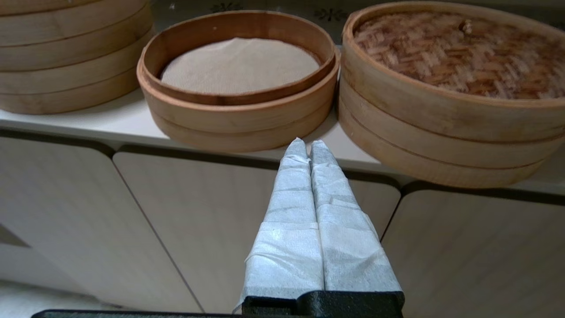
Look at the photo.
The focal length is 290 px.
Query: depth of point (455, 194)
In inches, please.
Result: 13
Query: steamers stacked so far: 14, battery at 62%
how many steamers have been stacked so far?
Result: 14 steamers
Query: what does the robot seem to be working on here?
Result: handling bamboo steamers
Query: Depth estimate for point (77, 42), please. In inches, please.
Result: 14
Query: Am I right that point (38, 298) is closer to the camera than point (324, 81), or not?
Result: No
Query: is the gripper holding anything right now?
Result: no, its fingers are closed with nothing visible between them.
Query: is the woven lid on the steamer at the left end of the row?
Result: no, the woven lid is on the steamer at the right.
